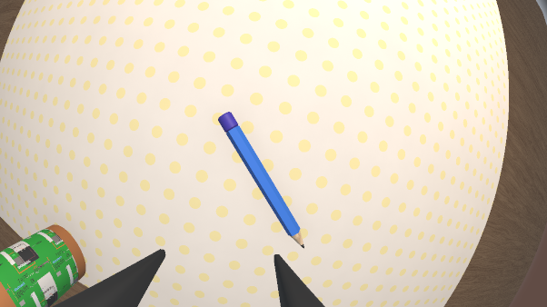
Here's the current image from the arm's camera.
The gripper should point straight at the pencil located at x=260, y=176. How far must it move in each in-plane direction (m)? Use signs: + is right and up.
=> 0.027, 0.046
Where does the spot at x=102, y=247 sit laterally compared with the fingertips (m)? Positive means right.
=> -0.127
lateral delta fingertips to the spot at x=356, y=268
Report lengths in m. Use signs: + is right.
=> 0.119
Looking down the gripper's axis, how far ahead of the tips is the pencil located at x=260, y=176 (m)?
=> 0.030
